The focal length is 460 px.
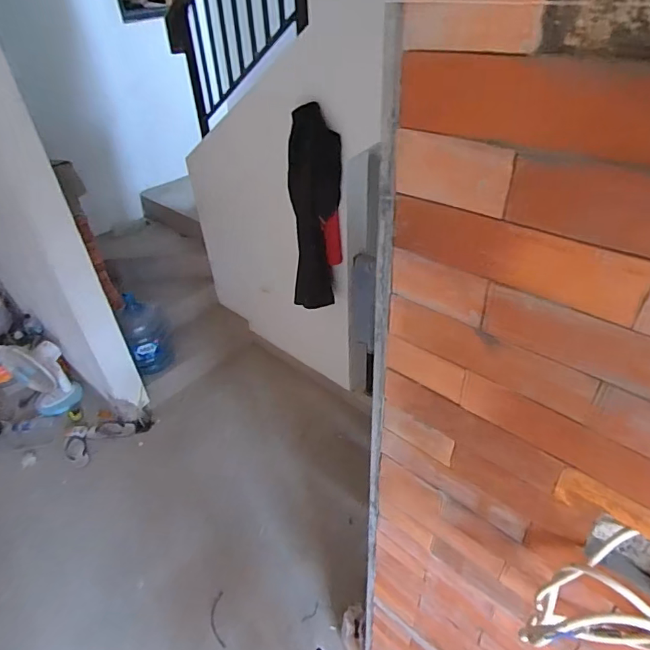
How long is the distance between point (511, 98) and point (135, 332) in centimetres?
243.0

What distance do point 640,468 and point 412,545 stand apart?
19.62 inches

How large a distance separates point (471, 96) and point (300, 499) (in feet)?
7.04

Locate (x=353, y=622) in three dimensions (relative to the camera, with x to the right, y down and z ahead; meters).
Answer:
(0.098, 1.038, 1.601)

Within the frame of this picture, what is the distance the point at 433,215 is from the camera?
1.476 feet

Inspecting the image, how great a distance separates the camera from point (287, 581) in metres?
1.85

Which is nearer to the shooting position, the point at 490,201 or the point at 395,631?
the point at 490,201

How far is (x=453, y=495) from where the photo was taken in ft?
2.17

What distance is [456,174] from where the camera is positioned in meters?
0.41

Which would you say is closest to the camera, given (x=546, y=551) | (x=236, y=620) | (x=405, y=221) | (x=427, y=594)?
(x=405, y=221)

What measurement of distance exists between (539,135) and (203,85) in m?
2.21

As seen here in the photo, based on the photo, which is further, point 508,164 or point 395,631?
point 395,631

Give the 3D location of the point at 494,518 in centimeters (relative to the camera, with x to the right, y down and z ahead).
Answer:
(23.1, 26.4, 62.5)

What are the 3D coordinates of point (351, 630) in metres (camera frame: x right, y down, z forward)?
(0.091, 1.062, 1.595)

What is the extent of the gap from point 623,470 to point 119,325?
2.36 m

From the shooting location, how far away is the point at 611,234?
35.1 cm

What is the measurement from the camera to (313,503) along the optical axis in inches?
87.41

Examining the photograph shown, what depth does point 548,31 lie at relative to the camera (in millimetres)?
324

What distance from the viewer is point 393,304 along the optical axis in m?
0.56

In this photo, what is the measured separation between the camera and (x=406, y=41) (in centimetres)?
38.0

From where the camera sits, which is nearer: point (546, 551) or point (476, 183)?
point (476, 183)

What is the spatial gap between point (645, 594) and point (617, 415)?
0.799ft

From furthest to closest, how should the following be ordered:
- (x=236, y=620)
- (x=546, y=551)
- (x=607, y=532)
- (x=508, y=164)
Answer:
(x=236, y=620) → (x=546, y=551) → (x=607, y=532) → (x=508, y=164)
